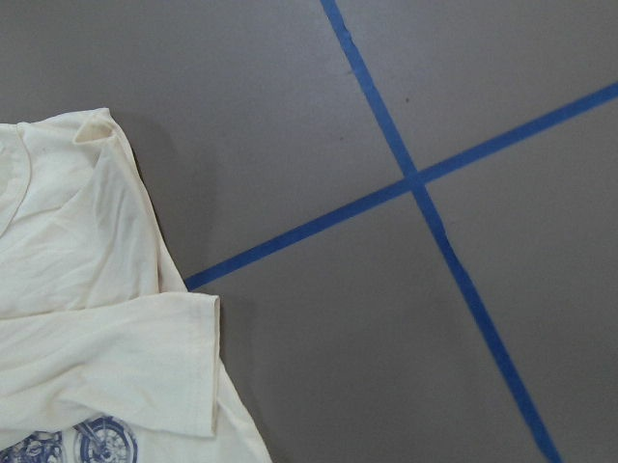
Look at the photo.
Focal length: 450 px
Looking at this photo, what's the depth of pixel [492, 122]? Answer in cm.
31.0
distance camera pixel [481, 173]
Answer in cm.
30.8
Would you say pixel [536, 399] sits under 16cm away from the camera?
nope
What's the distance to pixel [174, 409] from the camera position? Answer in cm.
31.5
